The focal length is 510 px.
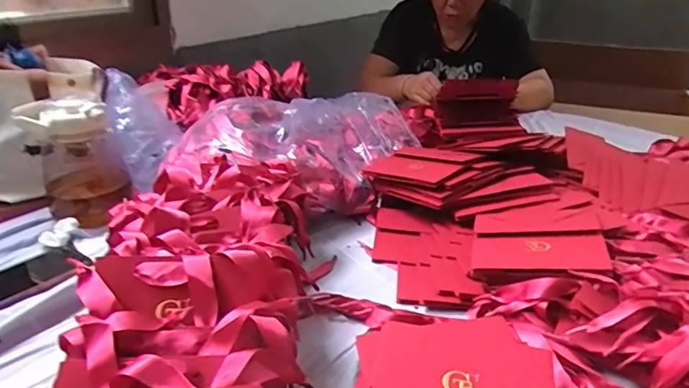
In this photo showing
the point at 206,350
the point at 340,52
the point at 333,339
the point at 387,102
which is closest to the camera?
the point at 206,350

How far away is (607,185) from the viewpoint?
741 mm

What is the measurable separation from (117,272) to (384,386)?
24.3cm

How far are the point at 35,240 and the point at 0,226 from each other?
8.6cm

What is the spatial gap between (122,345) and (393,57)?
4.061 ft

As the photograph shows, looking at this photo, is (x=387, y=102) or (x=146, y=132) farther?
(x=387, y=102)

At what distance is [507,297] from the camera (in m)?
0.535

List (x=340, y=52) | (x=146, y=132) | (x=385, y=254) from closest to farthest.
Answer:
1. (x=385, y=254)
2. (x=146, y=132)
3. (x=340, y=52)

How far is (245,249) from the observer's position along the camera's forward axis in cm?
44.5

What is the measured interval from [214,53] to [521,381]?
3.427 feet

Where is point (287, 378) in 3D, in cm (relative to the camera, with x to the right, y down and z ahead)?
(-4.5, 14.6, 40.5)

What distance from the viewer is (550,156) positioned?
78.8 cm

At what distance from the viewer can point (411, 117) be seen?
1.042 metres

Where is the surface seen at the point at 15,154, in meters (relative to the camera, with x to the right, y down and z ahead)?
(-0.514, -0.061, 0.800)

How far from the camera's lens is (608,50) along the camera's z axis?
2.257 meters

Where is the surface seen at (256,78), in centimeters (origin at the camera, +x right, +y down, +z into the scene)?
(-17.1, -22.6, 100.2)

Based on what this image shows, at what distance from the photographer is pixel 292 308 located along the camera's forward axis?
44.3 centimetres

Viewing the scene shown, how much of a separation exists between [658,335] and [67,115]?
72.8 centimetres

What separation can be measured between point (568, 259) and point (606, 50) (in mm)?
2037

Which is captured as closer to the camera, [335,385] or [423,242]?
[335,385]

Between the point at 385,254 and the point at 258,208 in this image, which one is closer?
the point at 258,208

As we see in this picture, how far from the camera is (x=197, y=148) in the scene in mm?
737

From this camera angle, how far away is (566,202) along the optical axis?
0.669 metres
